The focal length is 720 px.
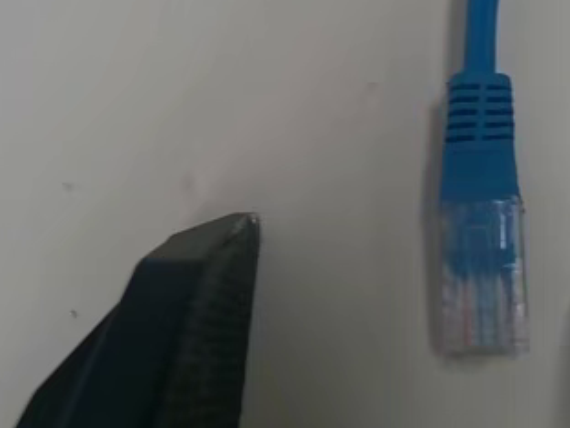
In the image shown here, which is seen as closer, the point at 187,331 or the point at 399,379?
the point at 187,331

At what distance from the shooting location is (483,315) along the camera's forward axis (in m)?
0.09

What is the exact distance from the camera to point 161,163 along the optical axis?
0.11 meters

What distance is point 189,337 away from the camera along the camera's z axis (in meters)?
0.07

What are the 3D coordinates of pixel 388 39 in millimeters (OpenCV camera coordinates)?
(17, -28, 114)

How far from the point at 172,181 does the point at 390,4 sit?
0.04 meters

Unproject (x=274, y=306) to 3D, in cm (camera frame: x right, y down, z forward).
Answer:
(-0.1, 1.2, 10.0)

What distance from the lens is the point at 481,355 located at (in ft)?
0.31

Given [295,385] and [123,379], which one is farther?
[295,385]

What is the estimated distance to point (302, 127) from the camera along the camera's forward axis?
11.0 centimetres

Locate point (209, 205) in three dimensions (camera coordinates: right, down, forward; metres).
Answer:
(-0.011, -0.001, 0.107)

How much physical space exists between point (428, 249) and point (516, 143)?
0.02 m

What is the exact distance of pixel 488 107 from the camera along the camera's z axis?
10.1 cm

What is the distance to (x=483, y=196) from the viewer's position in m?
0.10

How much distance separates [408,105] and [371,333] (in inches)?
1.40

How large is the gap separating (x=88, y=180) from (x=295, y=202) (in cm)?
3.1

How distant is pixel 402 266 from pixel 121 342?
0.04 metres

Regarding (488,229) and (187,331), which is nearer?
(187,331)

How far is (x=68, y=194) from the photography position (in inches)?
4.31

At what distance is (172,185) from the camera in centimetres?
10.8
